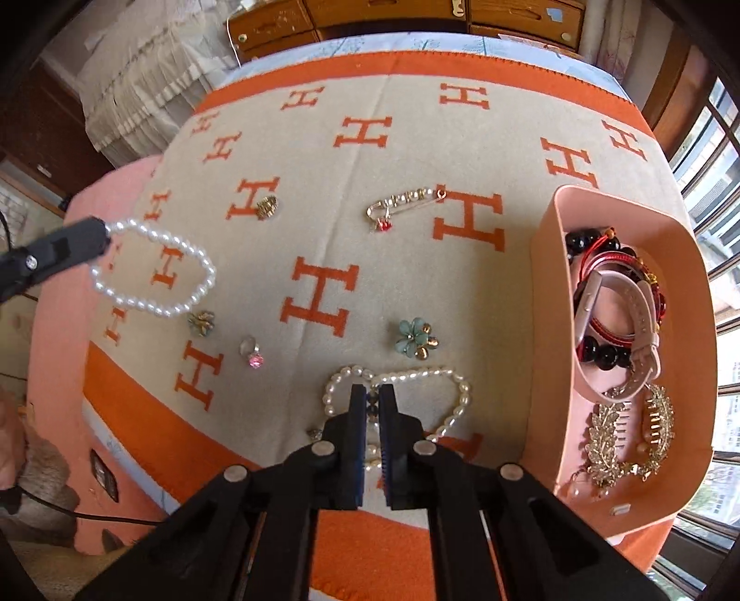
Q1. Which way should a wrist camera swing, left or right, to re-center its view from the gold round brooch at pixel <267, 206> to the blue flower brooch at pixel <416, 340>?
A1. Right.

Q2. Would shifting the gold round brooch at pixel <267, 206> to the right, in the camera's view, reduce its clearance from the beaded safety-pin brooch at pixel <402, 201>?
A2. Yes.

